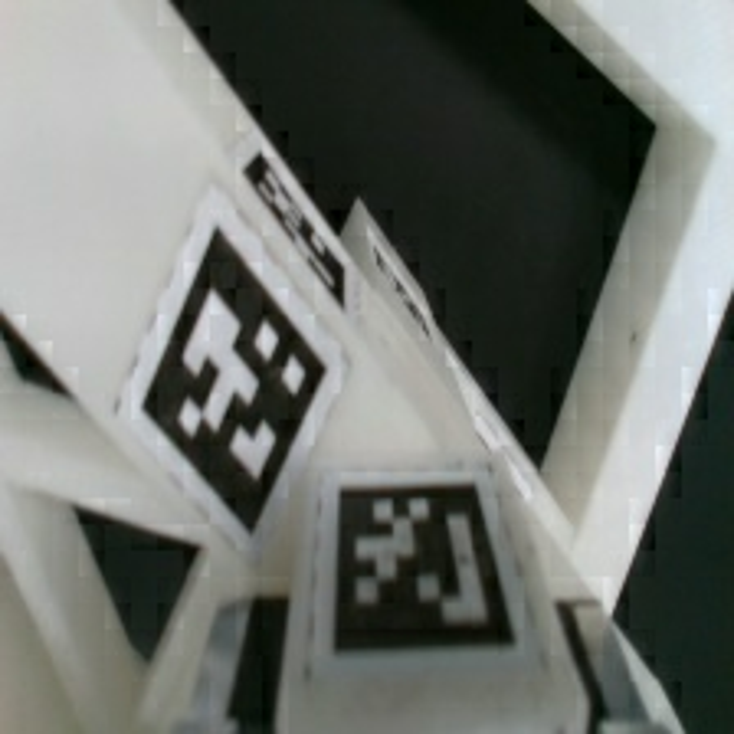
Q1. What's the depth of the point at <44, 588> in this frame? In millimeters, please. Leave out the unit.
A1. 89

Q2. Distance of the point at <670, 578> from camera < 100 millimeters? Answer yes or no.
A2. no

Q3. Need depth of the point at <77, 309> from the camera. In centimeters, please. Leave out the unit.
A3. 8.1

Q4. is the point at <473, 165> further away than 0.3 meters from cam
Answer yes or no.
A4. no

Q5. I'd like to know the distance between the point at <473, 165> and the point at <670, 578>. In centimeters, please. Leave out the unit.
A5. 12.7

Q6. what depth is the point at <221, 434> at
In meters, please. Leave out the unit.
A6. 0.085

